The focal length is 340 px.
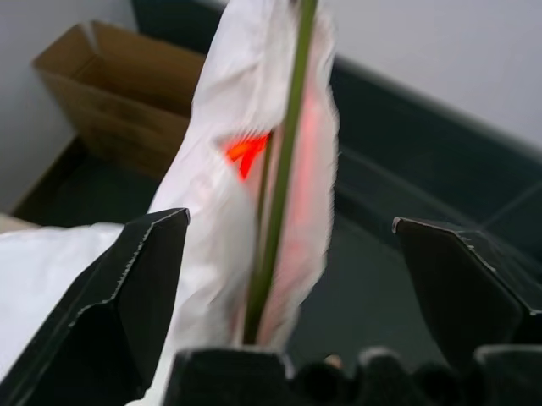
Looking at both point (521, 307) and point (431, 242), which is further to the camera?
point (431, 242)

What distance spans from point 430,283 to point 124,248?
7.5 centimetres

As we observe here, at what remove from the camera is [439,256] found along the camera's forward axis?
0.082 meters

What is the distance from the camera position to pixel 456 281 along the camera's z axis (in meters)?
0.075

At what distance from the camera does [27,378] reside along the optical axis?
0.050 meters

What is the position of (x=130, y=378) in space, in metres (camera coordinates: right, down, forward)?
(-0.027, 0.035, 0.066)

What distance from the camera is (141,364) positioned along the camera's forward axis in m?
0.067

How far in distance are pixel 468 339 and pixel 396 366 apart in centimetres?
2.3

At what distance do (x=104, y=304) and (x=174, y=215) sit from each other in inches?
1.45

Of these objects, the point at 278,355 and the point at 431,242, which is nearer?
the point at 278,355

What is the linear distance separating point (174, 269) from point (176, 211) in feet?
0.053

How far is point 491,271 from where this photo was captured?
0.065m

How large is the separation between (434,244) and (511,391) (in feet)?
0.127

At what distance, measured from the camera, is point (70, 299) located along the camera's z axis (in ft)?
0.198

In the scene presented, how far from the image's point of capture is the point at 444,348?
0.261 ft

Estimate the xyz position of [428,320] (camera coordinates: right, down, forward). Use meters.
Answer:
(0.042, 0.031, 0.087)

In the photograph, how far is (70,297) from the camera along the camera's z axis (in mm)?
61

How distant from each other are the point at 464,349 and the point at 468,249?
2.2cm

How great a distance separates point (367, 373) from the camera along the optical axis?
59 mm

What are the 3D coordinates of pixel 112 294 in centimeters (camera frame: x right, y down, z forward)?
(-2.8, 1.7, 5.9)
